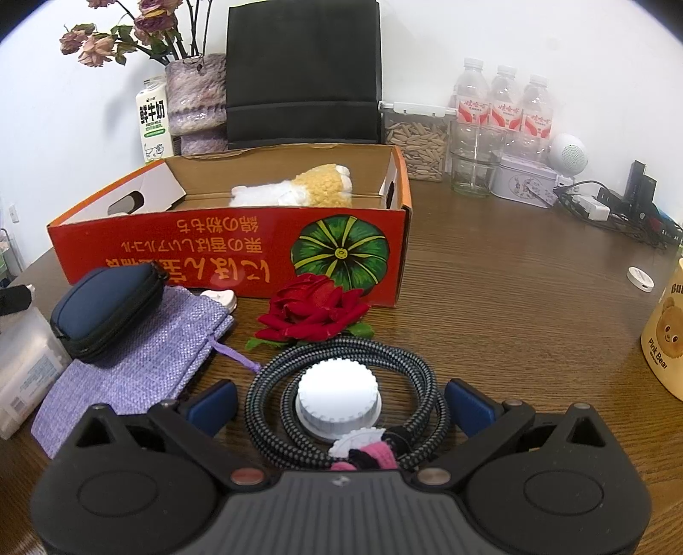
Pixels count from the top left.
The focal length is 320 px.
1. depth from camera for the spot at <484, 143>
It's roughly 41.3 cm from the lens.
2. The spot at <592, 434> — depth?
Approximately 6.4 cm.
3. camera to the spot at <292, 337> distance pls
Depth: 17.0 cm.
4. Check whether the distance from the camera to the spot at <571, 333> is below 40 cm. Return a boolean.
true
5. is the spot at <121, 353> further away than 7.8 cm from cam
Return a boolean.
true
